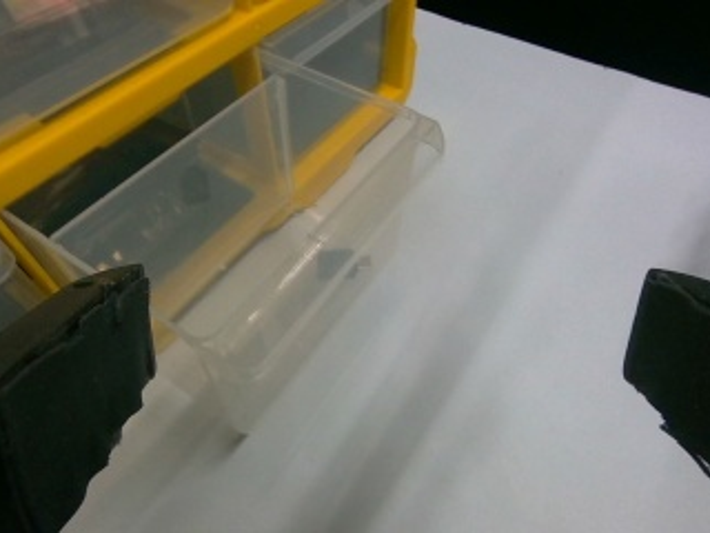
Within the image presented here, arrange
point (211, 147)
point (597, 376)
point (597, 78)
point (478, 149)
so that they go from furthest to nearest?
point (597, 78) → point (478, 149) → point (597, 376) → point (211, 147)

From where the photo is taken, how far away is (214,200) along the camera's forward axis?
214 millimetres

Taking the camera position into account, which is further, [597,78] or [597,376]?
[597,78]

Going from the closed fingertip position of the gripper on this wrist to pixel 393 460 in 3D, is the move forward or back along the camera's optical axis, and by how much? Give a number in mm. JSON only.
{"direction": "forward", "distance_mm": 90}

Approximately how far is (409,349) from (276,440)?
75mm

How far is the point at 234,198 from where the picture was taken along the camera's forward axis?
22.7 centimetres

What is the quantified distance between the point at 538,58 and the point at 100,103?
35.6 centimetres

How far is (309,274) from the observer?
15.6 centimetres

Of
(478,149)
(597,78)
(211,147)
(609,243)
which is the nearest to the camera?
(211,147)

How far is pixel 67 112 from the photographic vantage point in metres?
0.151

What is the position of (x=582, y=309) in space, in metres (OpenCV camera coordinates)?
(0.118, 0.022, 0.251)

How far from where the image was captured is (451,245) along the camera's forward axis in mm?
275

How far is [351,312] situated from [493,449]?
91 millimetres

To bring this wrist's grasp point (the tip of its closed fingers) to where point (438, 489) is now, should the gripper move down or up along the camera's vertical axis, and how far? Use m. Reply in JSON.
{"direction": "down", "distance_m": 0.085}

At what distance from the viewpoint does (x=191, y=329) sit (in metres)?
0.237

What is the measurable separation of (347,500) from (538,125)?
28.0 cm

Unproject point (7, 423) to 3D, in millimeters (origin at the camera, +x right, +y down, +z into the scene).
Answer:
(-41, 18, 55)

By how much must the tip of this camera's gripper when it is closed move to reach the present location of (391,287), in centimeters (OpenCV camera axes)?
(1.2, 0.5, 14.4)

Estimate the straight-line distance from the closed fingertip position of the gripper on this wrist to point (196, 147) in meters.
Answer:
0.112

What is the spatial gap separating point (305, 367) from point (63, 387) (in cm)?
16.7

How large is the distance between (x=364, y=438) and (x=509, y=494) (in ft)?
0.204

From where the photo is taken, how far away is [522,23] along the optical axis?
1.537 feet

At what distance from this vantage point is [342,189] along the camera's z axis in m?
0.299

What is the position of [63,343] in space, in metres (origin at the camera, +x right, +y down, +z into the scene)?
(-0.040, 0.011, 0.065)

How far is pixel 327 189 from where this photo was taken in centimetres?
29.9

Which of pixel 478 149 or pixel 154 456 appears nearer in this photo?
pixel 154 456
